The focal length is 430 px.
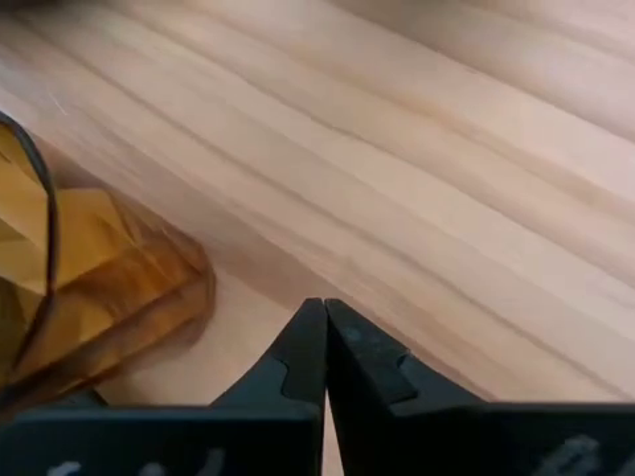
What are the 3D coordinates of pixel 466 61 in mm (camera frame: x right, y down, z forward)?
(66, -79, 197)

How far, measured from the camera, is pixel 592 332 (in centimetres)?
16.5

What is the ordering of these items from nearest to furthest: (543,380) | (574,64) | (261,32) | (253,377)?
(253,377), (543,380), (574,64), (261,32)

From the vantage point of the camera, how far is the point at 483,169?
18.6cm

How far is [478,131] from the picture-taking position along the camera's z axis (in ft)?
0.622

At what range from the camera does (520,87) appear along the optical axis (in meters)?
0.190

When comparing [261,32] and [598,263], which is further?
[261,32]

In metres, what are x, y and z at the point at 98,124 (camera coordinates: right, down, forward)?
(-0.124, -0.064, 0.233)

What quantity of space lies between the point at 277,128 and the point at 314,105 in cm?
2.1

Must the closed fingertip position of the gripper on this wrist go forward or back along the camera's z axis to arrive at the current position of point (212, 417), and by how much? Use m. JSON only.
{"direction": "back", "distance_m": 0.077}

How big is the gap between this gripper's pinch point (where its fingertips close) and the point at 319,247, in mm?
85

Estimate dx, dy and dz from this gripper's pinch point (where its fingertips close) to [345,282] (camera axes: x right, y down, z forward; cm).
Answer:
(1.0, 0.0, 7.8)

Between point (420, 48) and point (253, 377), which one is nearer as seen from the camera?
point (253, 377)

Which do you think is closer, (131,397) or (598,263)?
(598,263)

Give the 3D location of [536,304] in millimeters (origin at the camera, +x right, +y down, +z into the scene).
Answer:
(84, 26, 171)

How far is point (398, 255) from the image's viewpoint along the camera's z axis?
0.185 metres

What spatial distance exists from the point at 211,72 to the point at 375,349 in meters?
0.196

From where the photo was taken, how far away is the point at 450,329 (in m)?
0.175

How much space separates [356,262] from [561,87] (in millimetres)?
113

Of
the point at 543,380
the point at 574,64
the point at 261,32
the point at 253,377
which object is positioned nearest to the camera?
the point at 253,377

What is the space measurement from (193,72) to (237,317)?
134 mm

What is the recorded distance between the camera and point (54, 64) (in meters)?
0.249

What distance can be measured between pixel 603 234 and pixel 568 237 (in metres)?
0.012

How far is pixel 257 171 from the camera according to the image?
207mm

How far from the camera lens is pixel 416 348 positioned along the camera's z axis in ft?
0.579

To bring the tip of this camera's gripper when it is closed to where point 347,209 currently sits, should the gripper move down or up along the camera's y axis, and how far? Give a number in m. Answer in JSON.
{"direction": "up", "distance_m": 0.032}

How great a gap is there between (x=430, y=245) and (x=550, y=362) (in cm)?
6.2
